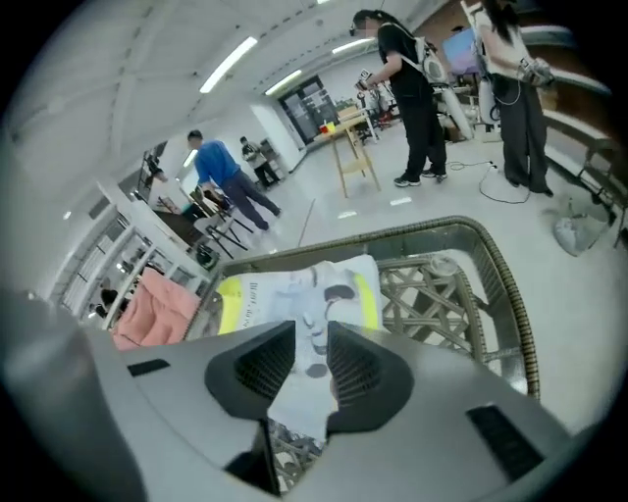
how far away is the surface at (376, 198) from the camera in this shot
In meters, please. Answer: approx. 1.41 m
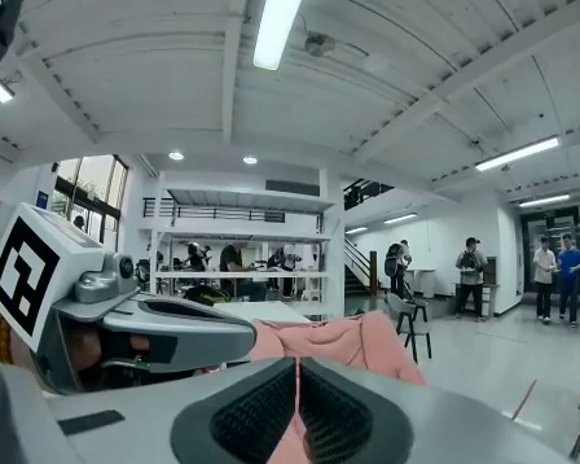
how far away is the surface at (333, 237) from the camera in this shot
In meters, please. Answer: approx. 2.55 m
